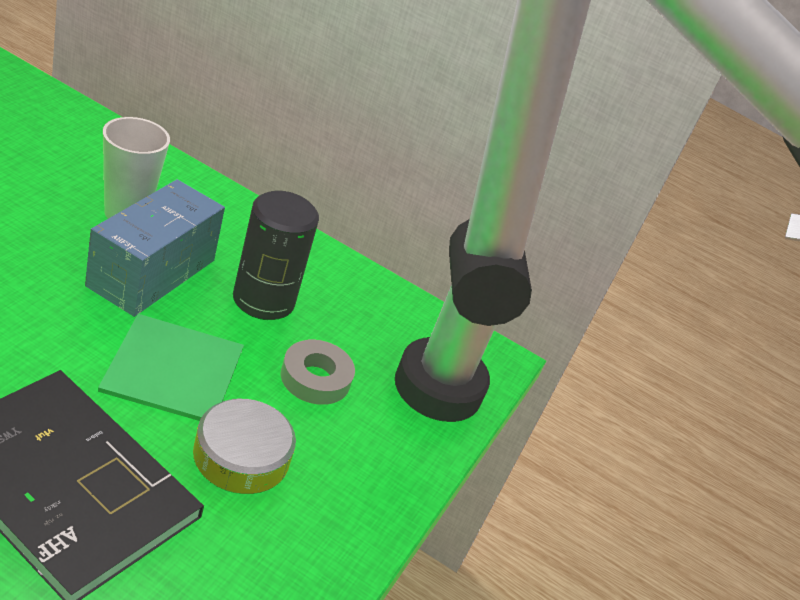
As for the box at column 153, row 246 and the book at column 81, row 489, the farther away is the box.
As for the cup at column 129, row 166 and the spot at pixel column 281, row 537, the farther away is the cup at column 129, row 166.
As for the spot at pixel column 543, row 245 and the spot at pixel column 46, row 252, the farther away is the spot at pixel column 543, row 245.
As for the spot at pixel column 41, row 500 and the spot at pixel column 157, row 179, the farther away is the spot at pixel column 157, row 179.
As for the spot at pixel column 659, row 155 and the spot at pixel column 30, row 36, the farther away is the spot at pixel column 30, row 36.
